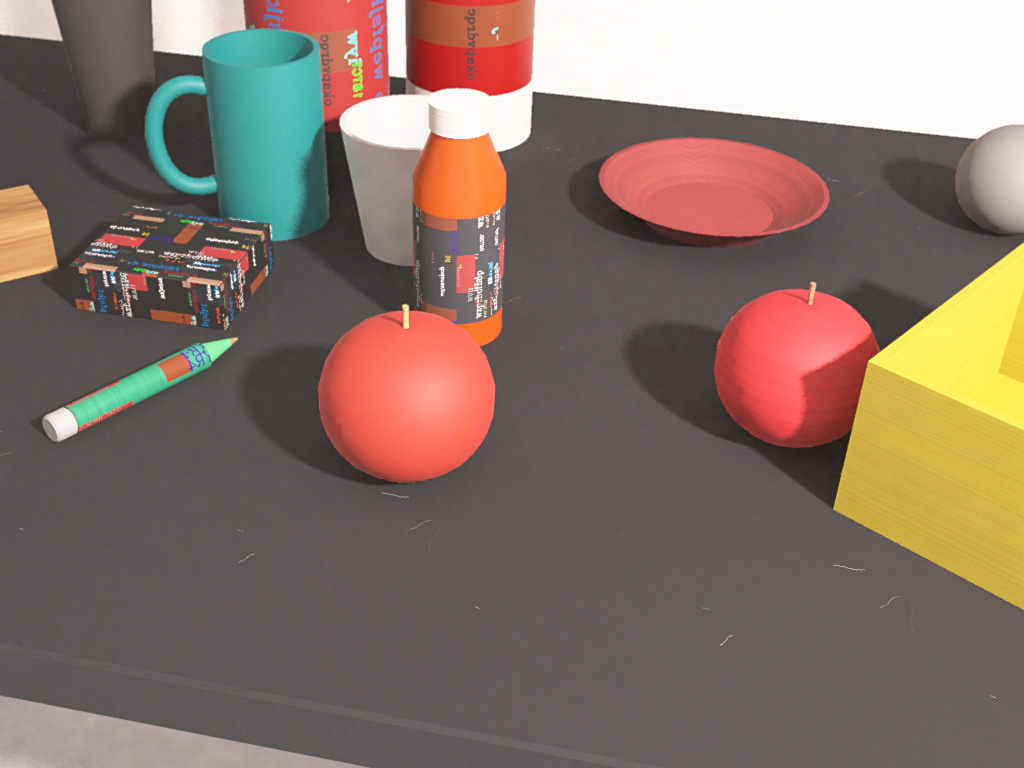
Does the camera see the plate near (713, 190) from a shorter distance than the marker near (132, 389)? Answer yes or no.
No
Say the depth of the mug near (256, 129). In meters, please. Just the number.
0.681
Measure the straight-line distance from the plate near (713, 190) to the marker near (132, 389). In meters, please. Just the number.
0.398
